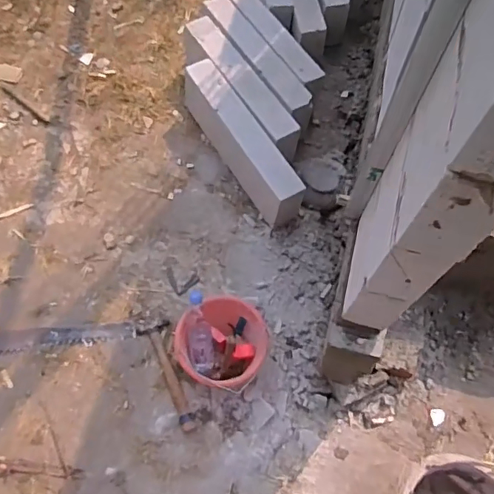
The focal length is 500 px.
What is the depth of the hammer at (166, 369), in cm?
140.0
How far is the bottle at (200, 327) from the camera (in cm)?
135.0
